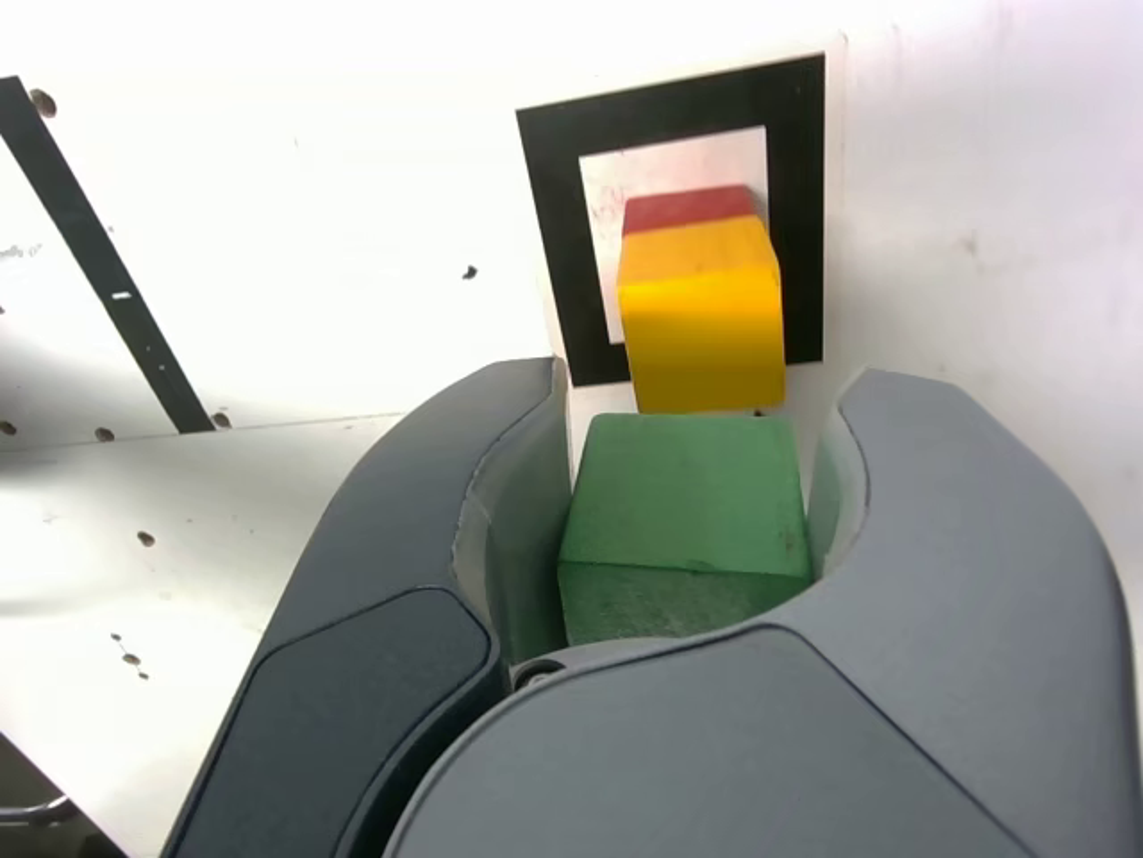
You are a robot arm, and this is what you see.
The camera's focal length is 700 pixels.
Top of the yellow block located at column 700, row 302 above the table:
3.1 inches
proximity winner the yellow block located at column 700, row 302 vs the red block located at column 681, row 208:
the yellow block
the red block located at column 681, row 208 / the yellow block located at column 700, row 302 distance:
2.4 inches
